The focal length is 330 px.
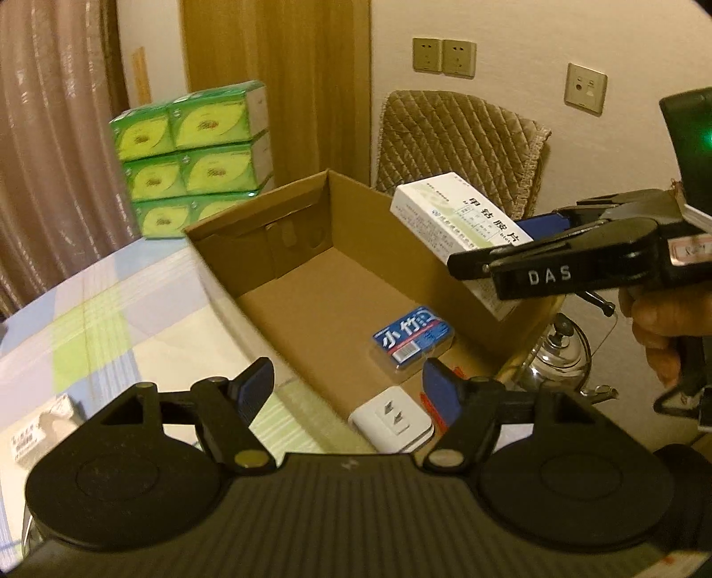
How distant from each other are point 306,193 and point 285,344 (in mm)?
194

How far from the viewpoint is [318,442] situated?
0.275 meters

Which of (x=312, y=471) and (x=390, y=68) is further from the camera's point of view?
(x=390, y=68)

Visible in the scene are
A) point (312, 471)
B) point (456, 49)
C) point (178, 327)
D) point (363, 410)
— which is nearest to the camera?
point (312, 471)

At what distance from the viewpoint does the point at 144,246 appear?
0.543 m

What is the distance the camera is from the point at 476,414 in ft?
0.254

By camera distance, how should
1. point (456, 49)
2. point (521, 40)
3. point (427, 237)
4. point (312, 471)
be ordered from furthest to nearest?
1. point (456, 49)
2. point (521, 40)
3. point (427, 237)
4. point (312, 471)

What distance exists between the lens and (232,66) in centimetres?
52.3

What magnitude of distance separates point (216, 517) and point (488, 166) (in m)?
0.720

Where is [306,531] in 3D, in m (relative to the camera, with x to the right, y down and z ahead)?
(-0.007, 0.040, 0.042)

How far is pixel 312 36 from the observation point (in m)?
0.602

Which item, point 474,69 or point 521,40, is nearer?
point 521,40

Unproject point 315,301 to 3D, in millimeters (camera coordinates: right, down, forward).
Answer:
(-45, 23, 428)

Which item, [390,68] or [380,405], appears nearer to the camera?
[380,405]

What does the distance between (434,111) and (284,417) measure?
68.5cm

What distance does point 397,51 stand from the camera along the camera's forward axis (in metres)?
0.688

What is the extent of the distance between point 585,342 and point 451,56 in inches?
26.67

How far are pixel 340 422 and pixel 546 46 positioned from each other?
71.9 centimetres

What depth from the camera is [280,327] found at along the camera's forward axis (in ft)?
1.292

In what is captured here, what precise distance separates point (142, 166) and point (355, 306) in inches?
16.92

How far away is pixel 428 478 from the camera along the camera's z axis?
55 millimetres

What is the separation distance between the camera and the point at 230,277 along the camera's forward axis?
1.338ft

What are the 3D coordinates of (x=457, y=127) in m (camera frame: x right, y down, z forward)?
(0.234, -0.341, 0.643)
